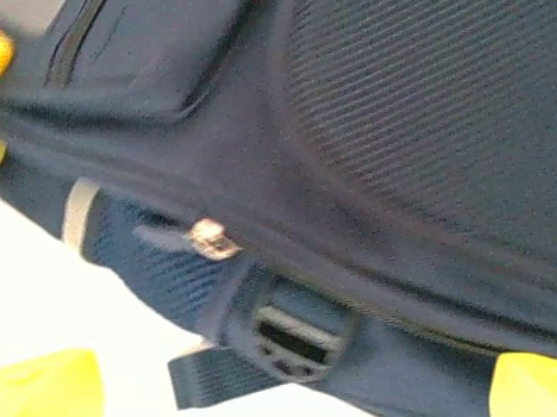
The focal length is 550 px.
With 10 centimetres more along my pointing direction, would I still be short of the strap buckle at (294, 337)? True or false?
false
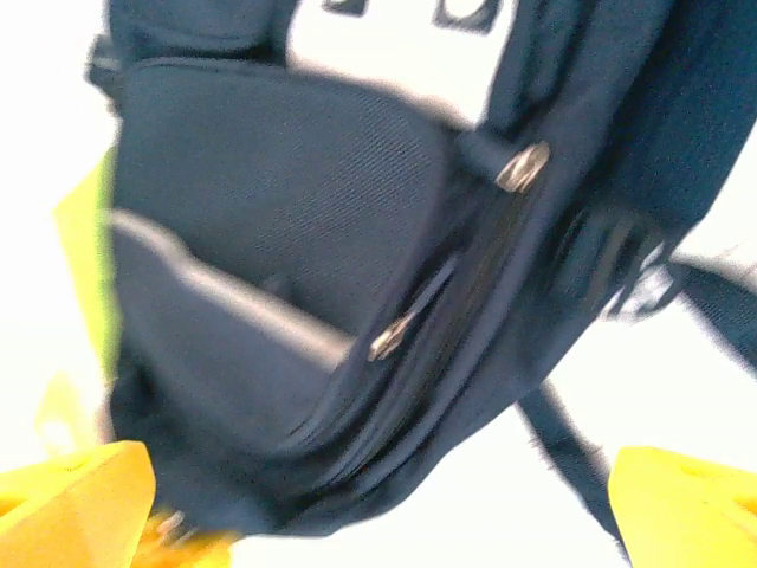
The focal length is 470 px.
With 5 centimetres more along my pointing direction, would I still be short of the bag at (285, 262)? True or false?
true
